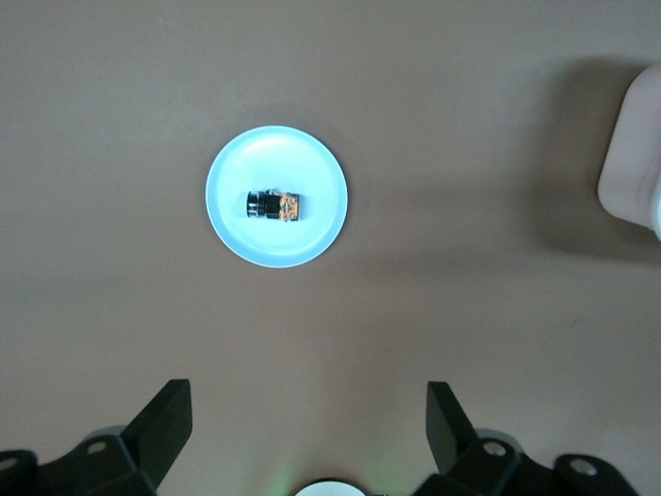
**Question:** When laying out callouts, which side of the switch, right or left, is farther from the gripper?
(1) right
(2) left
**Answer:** 2

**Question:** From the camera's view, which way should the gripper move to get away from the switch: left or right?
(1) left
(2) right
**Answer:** 2

